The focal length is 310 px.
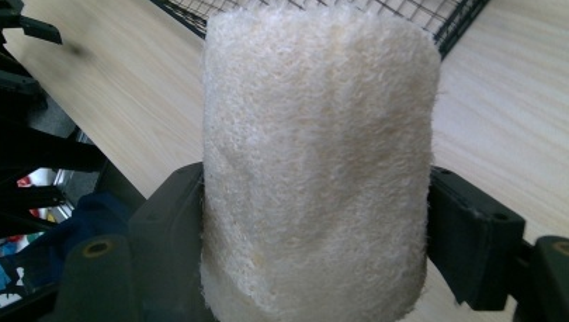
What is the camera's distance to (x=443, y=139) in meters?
0.226

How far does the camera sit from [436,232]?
8.4 centimetres

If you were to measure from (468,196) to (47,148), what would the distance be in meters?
0.646

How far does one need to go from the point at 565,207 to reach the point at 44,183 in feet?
6.189

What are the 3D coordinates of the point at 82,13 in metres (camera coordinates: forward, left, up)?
(0.397, 0.267, 0.194)

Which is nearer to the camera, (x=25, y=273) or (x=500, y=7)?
(x=500, y=7)

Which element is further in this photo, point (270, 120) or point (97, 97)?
point (97, 97)

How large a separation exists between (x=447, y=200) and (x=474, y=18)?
199 millimetres

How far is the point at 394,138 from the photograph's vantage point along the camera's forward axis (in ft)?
0.216

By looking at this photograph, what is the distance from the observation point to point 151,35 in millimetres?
346

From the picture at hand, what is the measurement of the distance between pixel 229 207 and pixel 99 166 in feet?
2.226

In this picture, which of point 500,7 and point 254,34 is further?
point 500,7

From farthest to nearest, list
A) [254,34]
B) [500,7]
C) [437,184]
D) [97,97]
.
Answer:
[97,97] → [500,7] → [437,184] → [254,34]

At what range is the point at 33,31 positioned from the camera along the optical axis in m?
0.352

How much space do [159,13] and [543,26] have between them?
0.349 meters

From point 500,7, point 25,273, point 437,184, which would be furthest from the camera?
point 25,273

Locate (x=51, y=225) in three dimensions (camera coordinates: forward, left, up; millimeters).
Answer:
(1267, 988, -274)

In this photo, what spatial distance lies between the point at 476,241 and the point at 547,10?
8.59 inches

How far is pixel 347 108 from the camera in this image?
0.061 m

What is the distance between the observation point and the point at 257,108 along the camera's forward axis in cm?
6.3

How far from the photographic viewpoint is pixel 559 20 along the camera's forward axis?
19.9 cm

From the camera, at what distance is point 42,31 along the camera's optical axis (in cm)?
35.2

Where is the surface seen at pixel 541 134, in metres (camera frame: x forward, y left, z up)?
(0.202, -0.170, 0.018)
